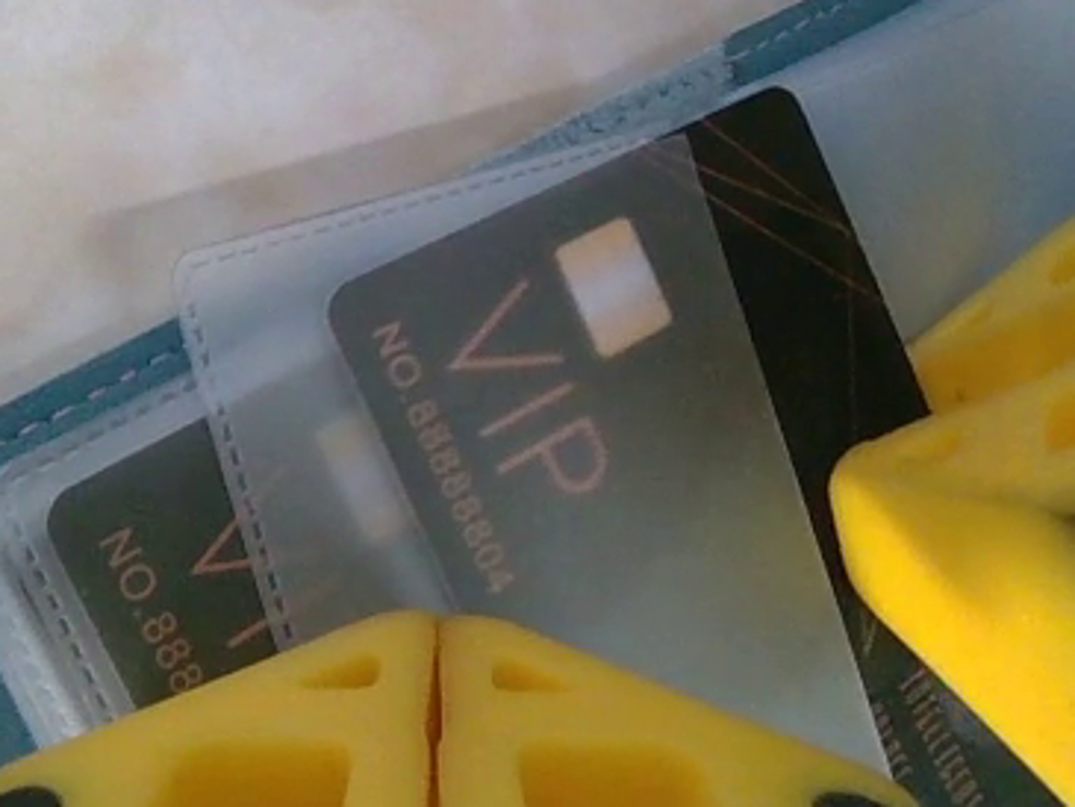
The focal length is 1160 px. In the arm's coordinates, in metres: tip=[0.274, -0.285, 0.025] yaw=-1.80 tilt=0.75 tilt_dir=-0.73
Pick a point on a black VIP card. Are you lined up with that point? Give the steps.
Black VIP card: pixel (145, 537)
Spot straight below the gripper: (374, 649)
Error right in the image ≈ -0.022 m
Error up in the image ≈ 0.011 m
Image right, in the arm's axes = (cos(yaw), sin(yaw)) = (cos(-1.80), sin(-1.80)) = (-0.227, -0.974)
Image up, in the arm's axes = (-sin(yaw), cos(yaw)) = (0.974, -0.227)
Move = error right × image right + error up × image up = -0.022 × (-0.227, -0.974) + 0.011 × (0.974, -0.227) = (0.016, 0.019) m
New position = tip + move = (0.274, -0.285) + (0.016, 0.019) = (0.290, -0.266) m
Length of the move = √(0.016² + 0.019²) = 0.025 m
Lined up (within 0.02 m)? 0.025 ≥ 0.02, so no
